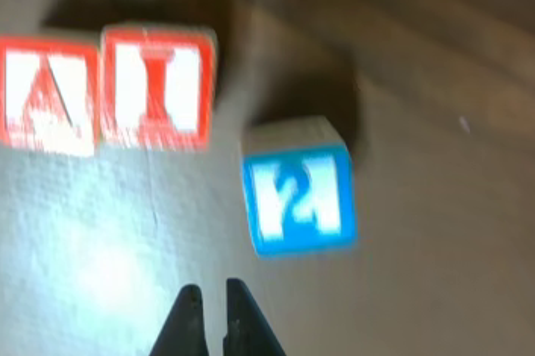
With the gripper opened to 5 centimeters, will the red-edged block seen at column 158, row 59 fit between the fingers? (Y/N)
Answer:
Y.
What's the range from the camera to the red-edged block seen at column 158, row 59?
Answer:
Roughly 12.9 centimeters.
